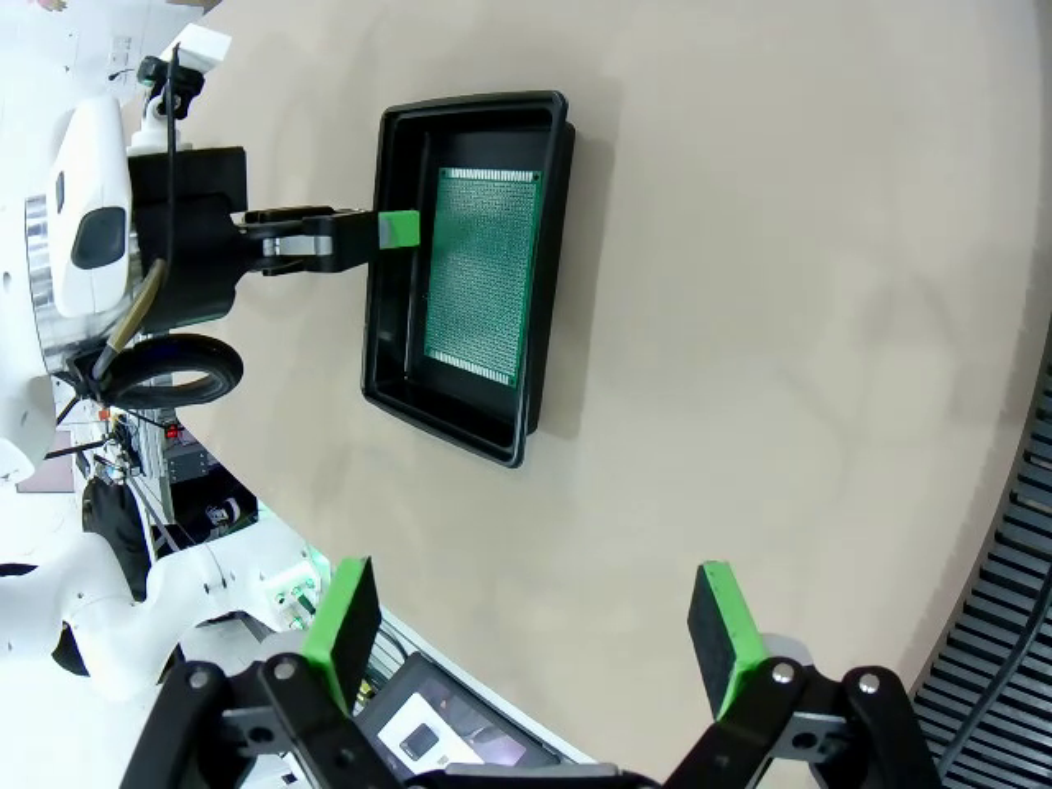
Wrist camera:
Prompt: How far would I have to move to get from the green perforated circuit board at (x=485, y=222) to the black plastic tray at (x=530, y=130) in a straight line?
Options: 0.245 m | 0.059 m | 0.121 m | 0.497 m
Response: 0.059 m

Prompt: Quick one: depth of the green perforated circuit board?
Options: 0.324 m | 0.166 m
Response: 0.324 m

